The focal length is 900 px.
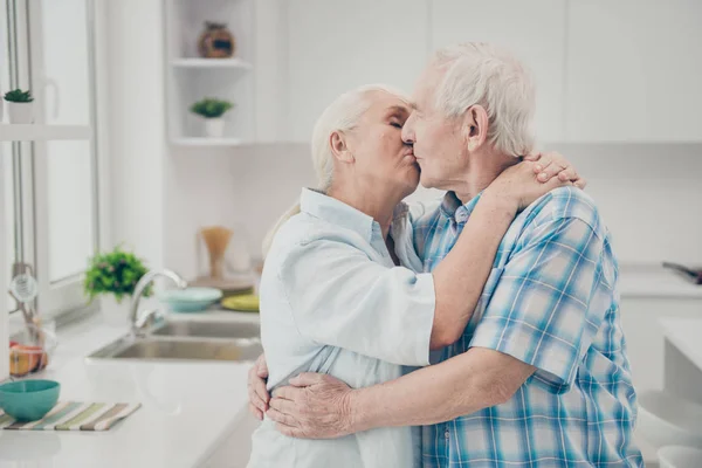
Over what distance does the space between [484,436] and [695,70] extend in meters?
3.02

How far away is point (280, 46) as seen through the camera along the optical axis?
4195 mm

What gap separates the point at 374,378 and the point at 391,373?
32 mm

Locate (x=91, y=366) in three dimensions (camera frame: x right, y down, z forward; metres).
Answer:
(-0.79, 0.41, 2.75)

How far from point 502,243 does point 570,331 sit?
19cm

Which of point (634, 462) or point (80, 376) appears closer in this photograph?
point (634, 462)

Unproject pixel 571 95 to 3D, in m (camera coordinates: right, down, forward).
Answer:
(1.01, -0.64, 4.14)

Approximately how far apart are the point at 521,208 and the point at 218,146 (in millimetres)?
3043

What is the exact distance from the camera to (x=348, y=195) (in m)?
1.80

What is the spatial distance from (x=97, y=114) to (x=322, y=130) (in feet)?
6.41

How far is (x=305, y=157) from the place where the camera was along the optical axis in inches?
186

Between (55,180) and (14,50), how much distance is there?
51 centimetres

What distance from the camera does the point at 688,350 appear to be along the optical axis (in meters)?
2.70

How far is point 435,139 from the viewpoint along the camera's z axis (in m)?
1.68

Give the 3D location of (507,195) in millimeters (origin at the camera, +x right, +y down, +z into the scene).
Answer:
(275, -67, 1587)

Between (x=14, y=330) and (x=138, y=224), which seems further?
(x=138, y=224)

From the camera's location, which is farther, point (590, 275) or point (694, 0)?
point (694, 0)

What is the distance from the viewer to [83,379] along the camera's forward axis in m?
2.60

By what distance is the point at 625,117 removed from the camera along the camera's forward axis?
413 cm

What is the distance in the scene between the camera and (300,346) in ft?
5.45

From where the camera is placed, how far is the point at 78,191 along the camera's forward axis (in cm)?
346

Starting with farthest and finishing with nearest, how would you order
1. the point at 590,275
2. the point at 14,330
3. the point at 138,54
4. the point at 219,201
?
the point at 219,201
the point at 138,54
the point at 14,330
the point at 590,275

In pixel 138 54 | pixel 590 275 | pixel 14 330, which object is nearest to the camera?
pixel 590 275
